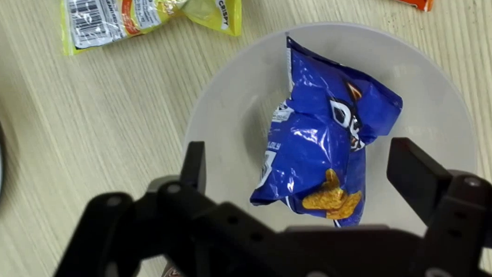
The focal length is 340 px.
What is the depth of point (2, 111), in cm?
34.4
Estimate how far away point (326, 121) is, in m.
0.230
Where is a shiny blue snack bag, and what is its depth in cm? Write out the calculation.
Position in the image: (318, 137)
Edges: (309, 215), (346, 66)
Size in the image = sqrt((346 - 309)**2 + (215 - 66)**2) = 154 px
Actual size ~ 11.1 cm
Distance from the camera = focal length * actual size / size in the image = 340 * 11.1 / 154 = 24.5 cm
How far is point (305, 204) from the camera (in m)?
0.246
